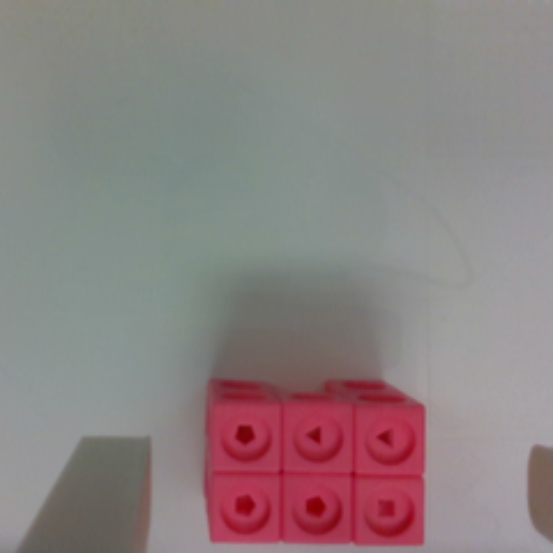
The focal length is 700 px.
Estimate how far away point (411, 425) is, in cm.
19.5
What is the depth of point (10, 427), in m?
0.232
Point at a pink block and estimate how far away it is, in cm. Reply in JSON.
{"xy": [390, 503], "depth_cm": 20.0}
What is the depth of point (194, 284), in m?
0.231
